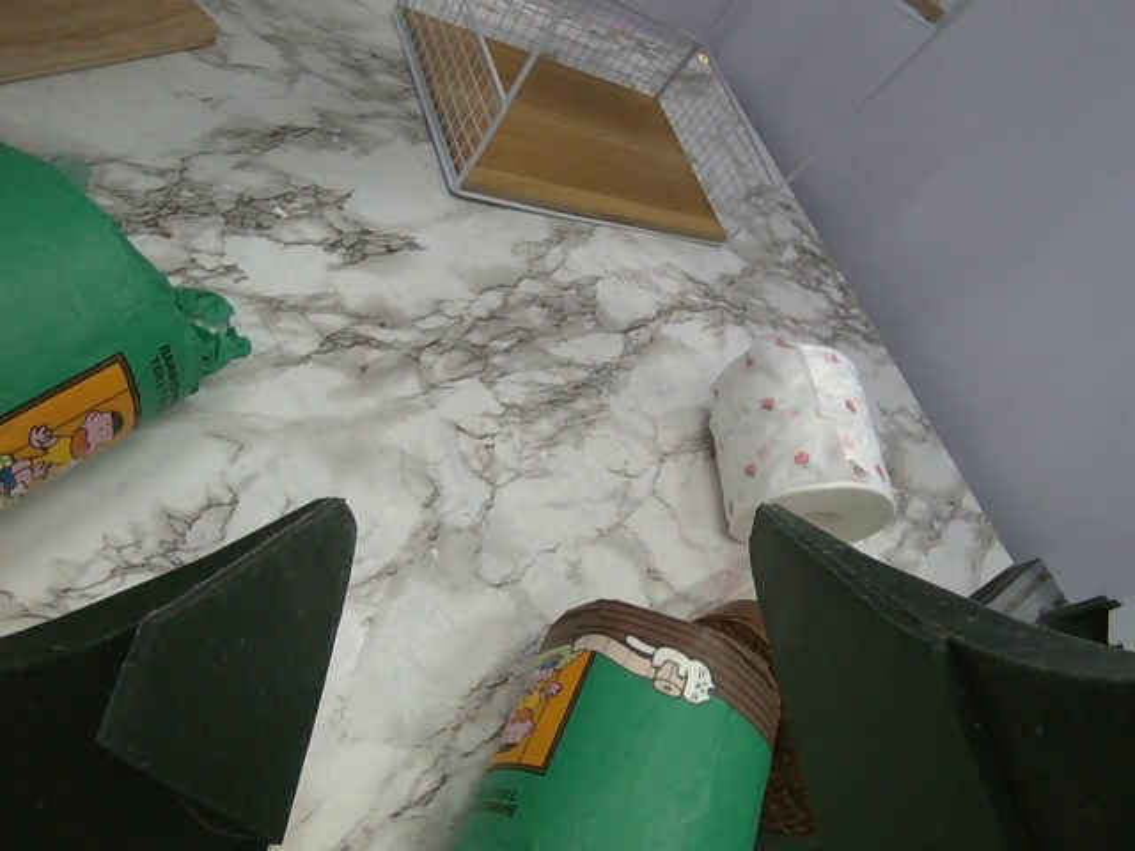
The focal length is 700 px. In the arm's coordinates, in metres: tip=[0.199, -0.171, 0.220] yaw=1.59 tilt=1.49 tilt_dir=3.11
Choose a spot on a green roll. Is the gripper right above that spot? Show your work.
Green roll: pixel (635, 745)
Spot straight below the gripper: (299, 711)
Offset right in the image ≈ 0.109 m
Offset up in the image ≈ -0.017 m
Image right, in the arm's axes = (cos(yaw), sin(yaw)) = (cos(1.59), sin(1.59)) = (-0.019, 1.000)
Image up, in the arm's axes = (-sin(yaw), cos(yaw)) = (-1.000, -0.019)
Move = offset right * image right + offset up * image up = 0.109 * (-0.019, 1.000) + (-0.017) * (-1.000, -0.019) = (0.015, 0.109) m
New position = tip + move = (0.199, -0.171) + (0.015, 0.109) = (0.214, -0.062) m
Length of the move = sqrt(0.015^2 + 0.109^2) = 0.110 m
Lined up (within 0.02 m)? 0.110 >= 0.02, so no
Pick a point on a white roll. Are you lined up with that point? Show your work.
White roll: pixel (790, 415)
Spot straight below the gripper: (299, 711)
Offset right in the image ≈ 0.254 m
Offset up in the image ≈ 0.199 m
Image right, in the arm's axes = (cos(yaw), sin(yaw)) = (cos(1.59), sin(1.59)) = (-0.019, 1.000)
Image up, in the arm's axes = (-sin(yaw), cos(yaw)) = (-1.000, -0.019)
Move = offset right * image right + offset up * image up = 0.254 * (-0.019, 1.000) + 0.199 * (-1.000, -0.019) = (-0.204, 0.250) m
New position = tip + move = (0.199, -0.171) + (-0.204, 0.250) = (-0.005, 0.079) m
Length of the move = sqrt((-0.204)^2 + 0.250^2) = 0.323 m
Lined up (within 0.02 m)? 0.323 >= 0.02, so no
